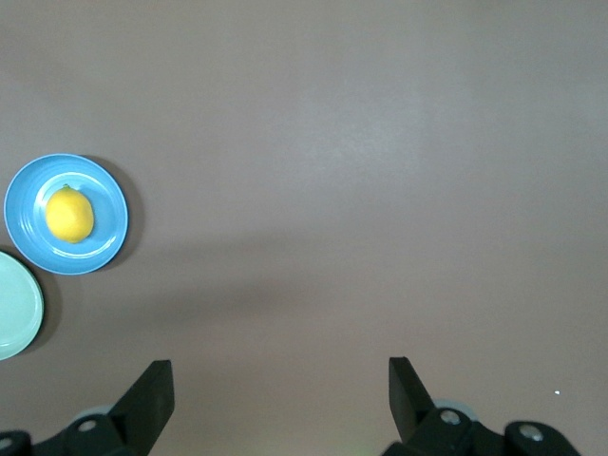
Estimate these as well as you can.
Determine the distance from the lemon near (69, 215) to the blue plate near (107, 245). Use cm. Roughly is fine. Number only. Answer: 8
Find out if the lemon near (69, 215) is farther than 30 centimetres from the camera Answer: Yes.
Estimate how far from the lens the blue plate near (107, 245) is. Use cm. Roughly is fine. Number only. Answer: 61
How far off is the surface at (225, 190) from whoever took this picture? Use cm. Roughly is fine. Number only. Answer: 61
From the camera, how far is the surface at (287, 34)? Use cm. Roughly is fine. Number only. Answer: 58
